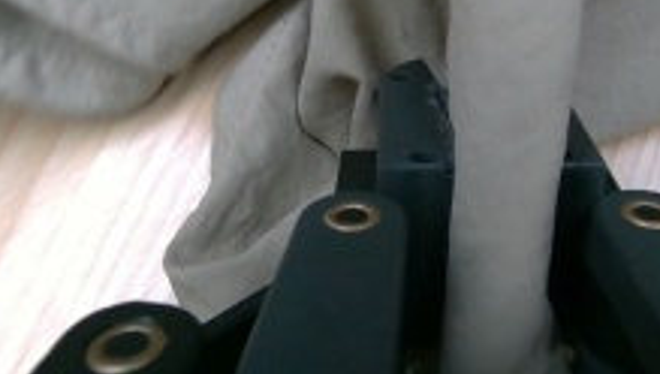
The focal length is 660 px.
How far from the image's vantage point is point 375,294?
0.07m

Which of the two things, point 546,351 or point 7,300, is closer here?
point 546,351

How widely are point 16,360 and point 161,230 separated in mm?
35

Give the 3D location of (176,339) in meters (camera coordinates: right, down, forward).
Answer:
(-0.014, 0.014, 0.066)

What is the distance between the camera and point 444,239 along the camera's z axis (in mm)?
86

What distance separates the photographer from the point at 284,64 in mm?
112

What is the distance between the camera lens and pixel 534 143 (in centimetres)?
7.8

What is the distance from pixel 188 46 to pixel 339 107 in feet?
0.10

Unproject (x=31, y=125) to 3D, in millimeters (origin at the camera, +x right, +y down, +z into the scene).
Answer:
(-58, -13, 137)

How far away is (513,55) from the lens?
3.03 inches

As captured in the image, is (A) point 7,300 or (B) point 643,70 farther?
(A) point 7,300

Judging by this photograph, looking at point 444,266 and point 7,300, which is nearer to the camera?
point 444,266

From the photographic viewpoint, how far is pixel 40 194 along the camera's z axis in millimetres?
133

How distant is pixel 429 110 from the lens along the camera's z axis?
9.5 centimetres

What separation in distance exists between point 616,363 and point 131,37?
0.301ft

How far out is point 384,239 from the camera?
74 millimetres

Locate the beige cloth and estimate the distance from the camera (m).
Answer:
[507, 73], 0.077 m

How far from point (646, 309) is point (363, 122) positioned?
0.06 m
